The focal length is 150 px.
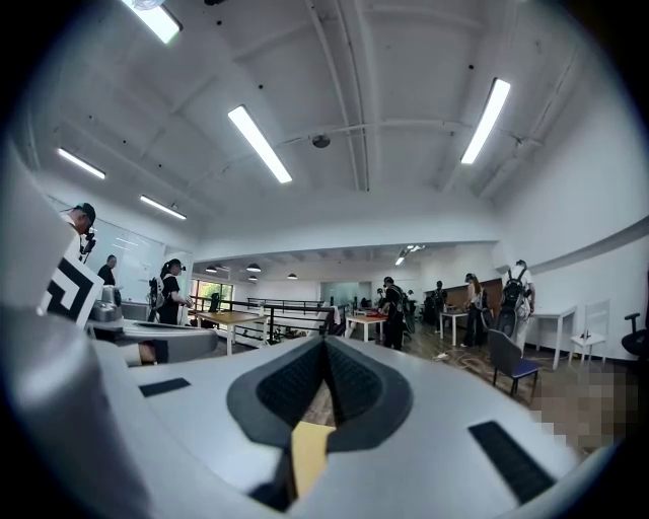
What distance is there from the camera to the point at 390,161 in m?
2.435

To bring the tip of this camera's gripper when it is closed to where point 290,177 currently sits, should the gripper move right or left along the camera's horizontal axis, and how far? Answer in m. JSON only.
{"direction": "left", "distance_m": 0.530}

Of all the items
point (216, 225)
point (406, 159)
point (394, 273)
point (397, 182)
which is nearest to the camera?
point (406, 159)

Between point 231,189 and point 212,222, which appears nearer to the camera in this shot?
point 231,189

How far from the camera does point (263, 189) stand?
3397 millimetres

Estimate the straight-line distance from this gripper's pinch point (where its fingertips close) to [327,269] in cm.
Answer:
554.0

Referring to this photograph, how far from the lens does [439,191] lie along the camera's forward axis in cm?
274.8

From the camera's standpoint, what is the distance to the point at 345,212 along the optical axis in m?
3.166

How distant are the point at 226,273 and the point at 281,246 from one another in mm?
3516

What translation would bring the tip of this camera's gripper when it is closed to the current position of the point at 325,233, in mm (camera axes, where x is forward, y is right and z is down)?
(3049, -43, -627)

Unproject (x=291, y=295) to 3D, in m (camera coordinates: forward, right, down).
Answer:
(5.101, -1.231, 1.183)

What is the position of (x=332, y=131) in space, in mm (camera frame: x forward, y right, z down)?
(1468, 55, -1518)

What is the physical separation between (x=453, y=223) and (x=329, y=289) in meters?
4.336

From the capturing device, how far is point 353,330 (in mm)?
5096

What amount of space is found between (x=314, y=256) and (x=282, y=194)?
2450mm

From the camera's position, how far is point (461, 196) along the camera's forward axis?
2.592 metres

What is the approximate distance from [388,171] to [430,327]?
5.528 metres

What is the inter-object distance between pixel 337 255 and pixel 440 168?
3892 millimetres

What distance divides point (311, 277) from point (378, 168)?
4.097 metres

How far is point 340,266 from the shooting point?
5.624m

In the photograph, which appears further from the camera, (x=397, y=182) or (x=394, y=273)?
(x=394, y=273)

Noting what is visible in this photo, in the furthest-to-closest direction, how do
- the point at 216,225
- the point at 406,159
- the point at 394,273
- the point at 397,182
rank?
the point at 394,273 > the point at 216,225 > the point at 397,182 > the point at 406,159

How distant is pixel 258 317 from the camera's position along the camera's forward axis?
104.70 inches

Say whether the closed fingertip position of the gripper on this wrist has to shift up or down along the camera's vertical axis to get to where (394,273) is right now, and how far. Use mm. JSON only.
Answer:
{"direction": "down", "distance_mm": 382}

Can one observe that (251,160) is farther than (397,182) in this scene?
No

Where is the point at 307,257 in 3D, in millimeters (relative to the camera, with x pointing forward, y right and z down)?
(5285, -684, -108)

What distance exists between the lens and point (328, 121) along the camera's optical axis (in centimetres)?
183.6
